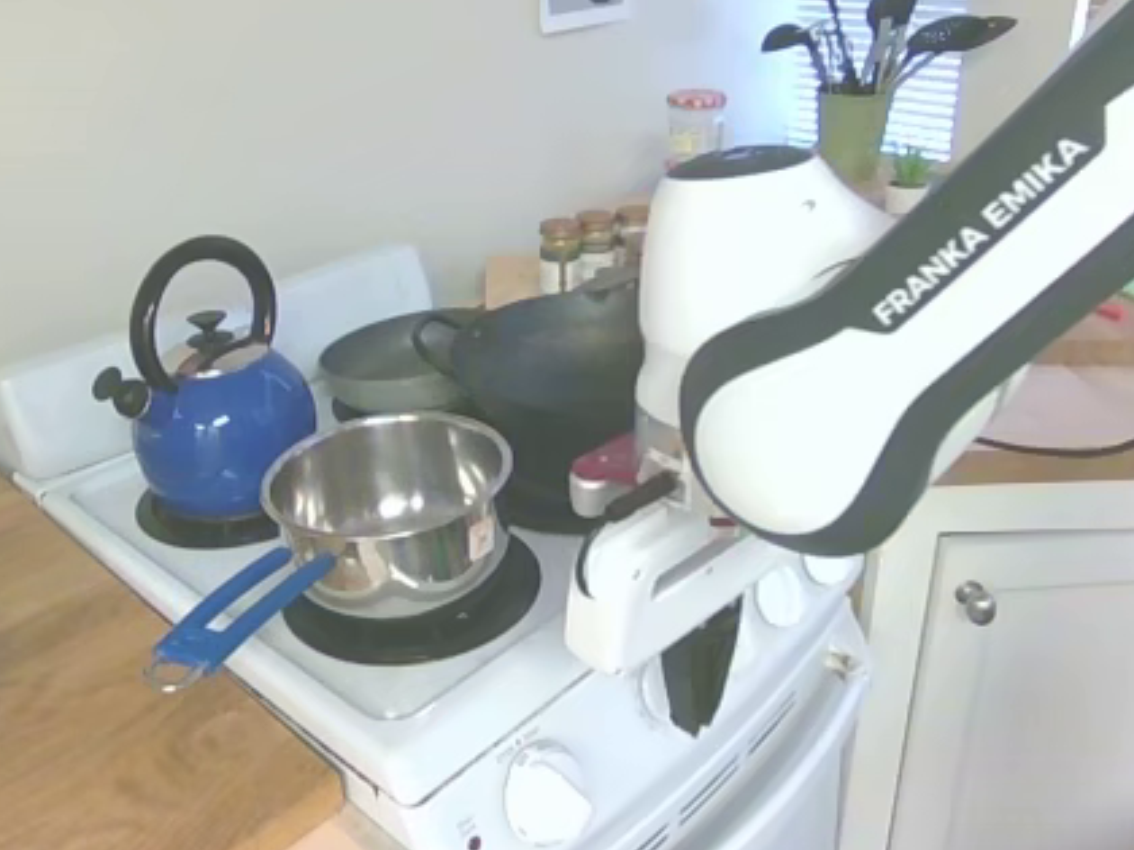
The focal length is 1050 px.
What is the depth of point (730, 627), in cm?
61.3
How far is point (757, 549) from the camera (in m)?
0.591
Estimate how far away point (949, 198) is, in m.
0.342
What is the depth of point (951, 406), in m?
0.355
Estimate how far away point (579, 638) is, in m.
0.542
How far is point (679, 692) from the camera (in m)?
0.626
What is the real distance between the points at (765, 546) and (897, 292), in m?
0.277
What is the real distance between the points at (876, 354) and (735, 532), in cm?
23.5
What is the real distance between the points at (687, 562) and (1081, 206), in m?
0.288
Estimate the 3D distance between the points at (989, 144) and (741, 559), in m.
0.310
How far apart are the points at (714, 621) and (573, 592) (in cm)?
11.1
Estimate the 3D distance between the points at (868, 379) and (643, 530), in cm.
18.5
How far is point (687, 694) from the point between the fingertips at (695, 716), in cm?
3.1
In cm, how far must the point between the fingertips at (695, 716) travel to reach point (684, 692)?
3.2
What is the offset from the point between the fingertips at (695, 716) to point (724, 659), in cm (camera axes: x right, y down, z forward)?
1.2, -4.1, -2.1
